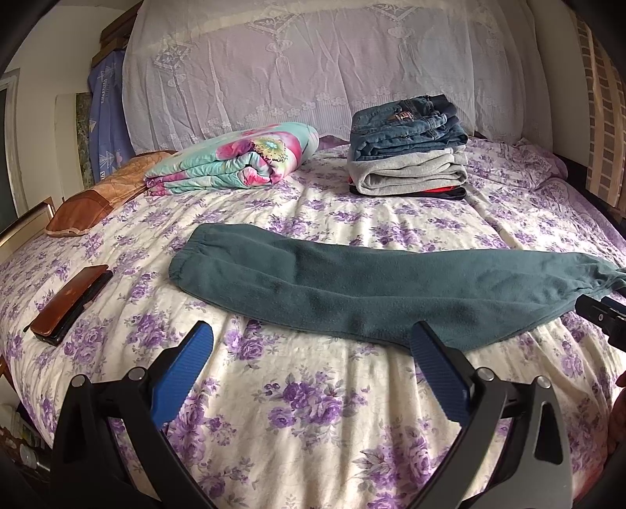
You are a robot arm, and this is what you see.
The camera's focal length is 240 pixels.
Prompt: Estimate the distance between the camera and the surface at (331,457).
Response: 9.9 cm

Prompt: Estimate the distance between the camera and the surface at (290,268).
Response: 24.5 cm

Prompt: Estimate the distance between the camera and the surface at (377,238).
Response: 31.6 cm

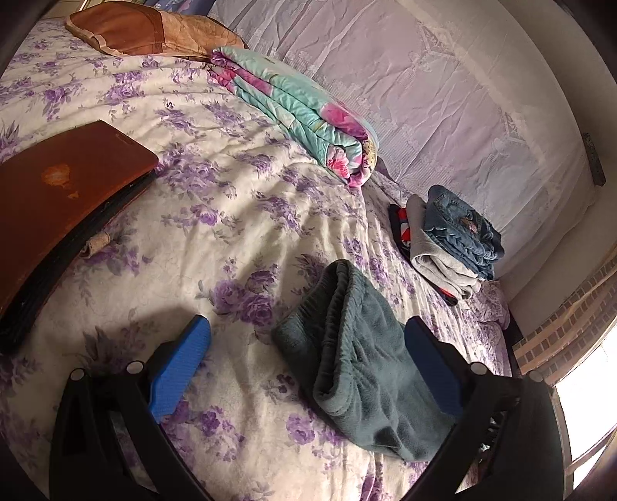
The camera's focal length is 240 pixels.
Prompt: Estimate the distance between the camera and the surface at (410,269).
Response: 45.2 cm

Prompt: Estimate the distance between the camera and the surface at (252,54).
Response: 37.7 cm

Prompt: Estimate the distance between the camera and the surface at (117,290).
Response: 7.8 cm

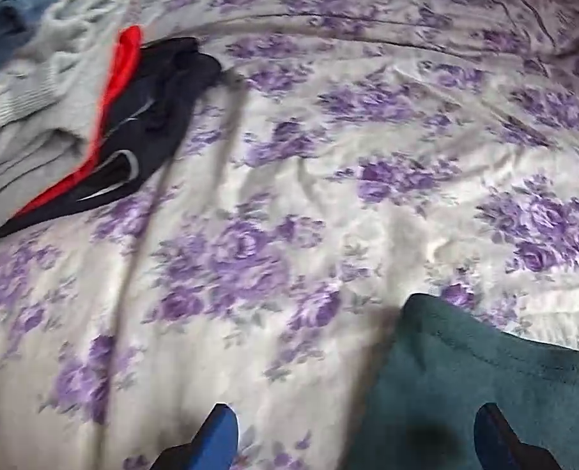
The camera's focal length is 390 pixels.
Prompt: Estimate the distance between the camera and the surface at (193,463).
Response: 8.0 cm

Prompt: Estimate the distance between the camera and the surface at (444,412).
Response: 11.3 cm

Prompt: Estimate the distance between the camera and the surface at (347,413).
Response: 12.1 cm

